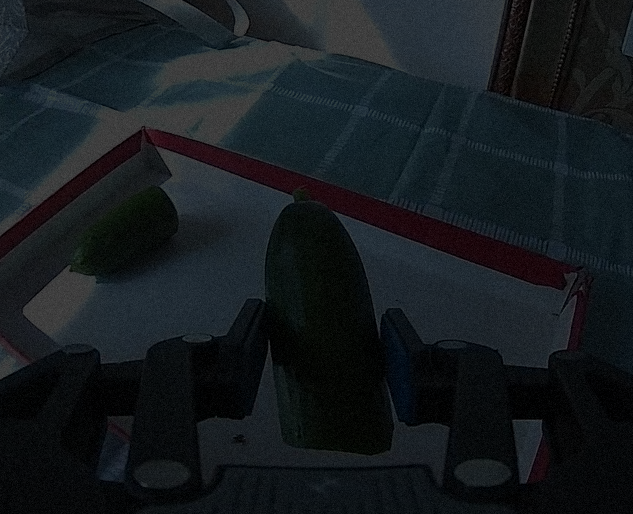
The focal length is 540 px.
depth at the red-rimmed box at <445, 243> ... 31.5 cm
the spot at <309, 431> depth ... 12.7 cm
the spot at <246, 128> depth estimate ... 43.1 cm
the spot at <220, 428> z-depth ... 25.4 cm
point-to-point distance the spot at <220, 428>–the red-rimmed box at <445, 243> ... 16.5 cm
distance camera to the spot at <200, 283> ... 31.7 cm
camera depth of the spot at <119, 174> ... 36.6 cm
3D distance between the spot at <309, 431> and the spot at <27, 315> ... 23.6 cm
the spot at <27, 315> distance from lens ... 29.2 cm
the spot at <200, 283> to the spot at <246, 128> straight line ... 16.6 cm
